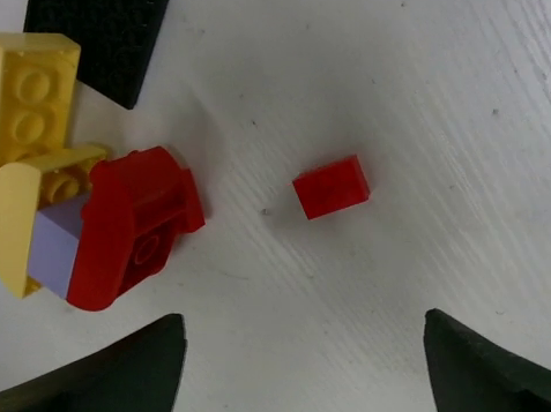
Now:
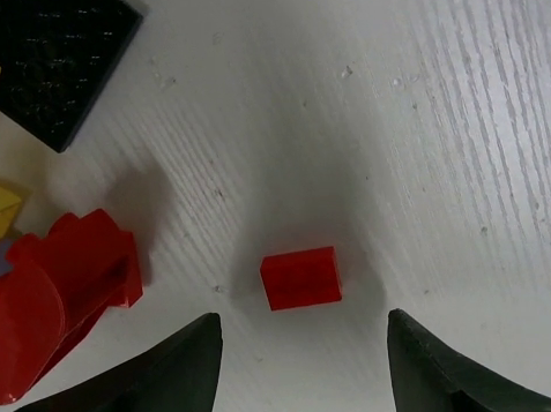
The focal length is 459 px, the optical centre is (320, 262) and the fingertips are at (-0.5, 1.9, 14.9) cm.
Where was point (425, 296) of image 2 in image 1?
[451, 189]
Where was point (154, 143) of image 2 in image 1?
[196, 89]
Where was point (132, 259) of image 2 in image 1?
[190, 189]
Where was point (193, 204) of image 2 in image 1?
[234, 137]
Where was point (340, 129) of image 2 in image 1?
[341, 42]
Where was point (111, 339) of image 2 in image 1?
[190, 274]
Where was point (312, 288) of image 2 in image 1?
[340, 192]
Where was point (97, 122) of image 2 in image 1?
[153, 79]
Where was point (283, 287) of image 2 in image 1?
[315, 196]
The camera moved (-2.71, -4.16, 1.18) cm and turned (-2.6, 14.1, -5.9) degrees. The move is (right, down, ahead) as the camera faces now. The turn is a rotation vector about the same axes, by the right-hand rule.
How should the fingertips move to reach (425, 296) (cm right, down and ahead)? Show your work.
Match in image 1: (451, 189)
Lens distortion: small
Without the rotation = (451, 189) rotated by (2.6, -14.1, 5.9) degrees = (343, 179)
Disparity in y = 179 - 296 = -117 px
Pixels from centre = 179 - 262 = -83 px
Depth = (focal length * move down - pixels from centre * move ahead) / disparity = (459 * (-4.16) - (-83) * 1.18) / (-117) = (-1909.44 - (-97.94)) / (-117) = -1811.5 / (-117) = 15.5 cm
Right of the camera = (x - centre x) * depth / focal length = (425 - 320) * 15.5 / 459 = 3.5 cm
Down from the camera = (y - centre y) * depth / focal length = (296 - 262) * 15.5 / 459 = 1.1 cm
From the fingertips = (right, down, depth) - fingertips = (3.5, 1.1, 15.5) - (-0.5, 1.9, 14.9) = (4.0, -0.8, 0.6) cm
Would closing now pinch that exact spot? maybe
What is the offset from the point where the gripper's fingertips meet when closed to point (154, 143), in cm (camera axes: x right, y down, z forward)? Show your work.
Match in image 1: (196, 89)
Lens distortion: small
Without the rotation = (196, 89) rotated by (2.6, -14.1, 5.9) degrees = (82, 26)
Disparity in y = 26 - 143 = -117 px
Pixels from centre = 26 - 262 = -236 px
Depth = (focal length * move down - pixels from centre * move ahead) / disparity = (459 * (-4.16) - (-236) * 1.18) / (-117) = (-1909.44 - (-278.48)) / (-117) = -1630.96 / (-117) = 13.9 cm
Right of the camera = (x - centre x) * depth / focal length = (154 - 320) * 13.9 / 459 = -5.0 cm
Down from the camera = (y - centre y) * depth / focal length = (143 - 262) * 13.9 / 459 = -3.6 cm
From the fingertips = (right, down, depth) - fingertips = (-5.0, -3.6, 13.9) - (-0.5, 1.9, 14.9) = (-4.5, -5.5, -1.0) cm
Would closing now pinch that exact spot? no
